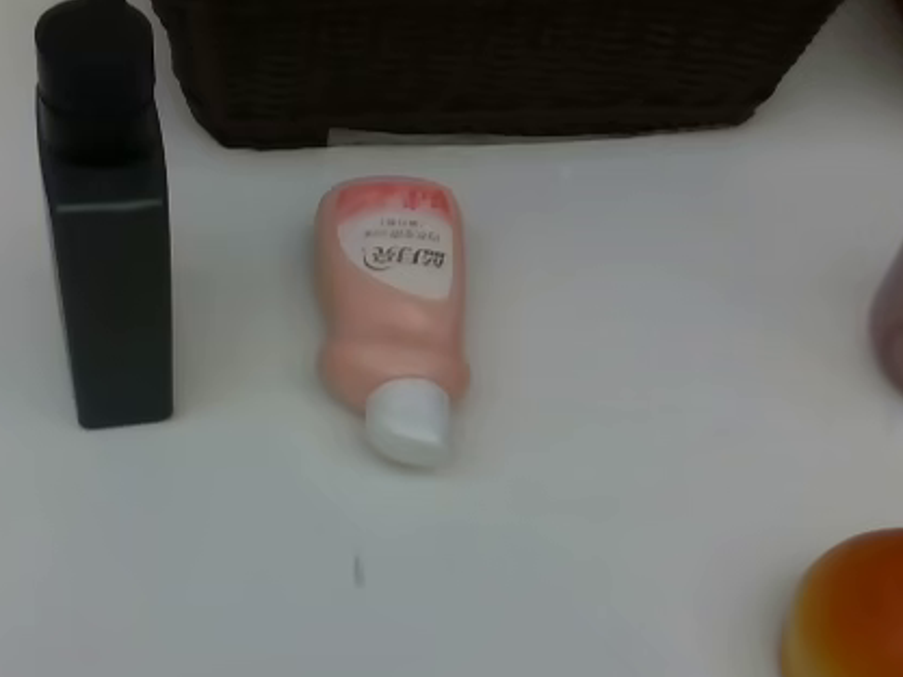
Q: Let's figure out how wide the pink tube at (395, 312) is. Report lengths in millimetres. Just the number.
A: 48
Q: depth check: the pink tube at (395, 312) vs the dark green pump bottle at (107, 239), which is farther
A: pink tube
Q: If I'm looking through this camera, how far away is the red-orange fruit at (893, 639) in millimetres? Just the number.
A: 362
